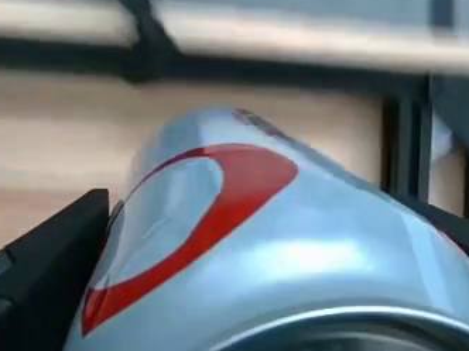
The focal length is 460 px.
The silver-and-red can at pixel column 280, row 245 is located 48 mm from the end effector's fingertips.
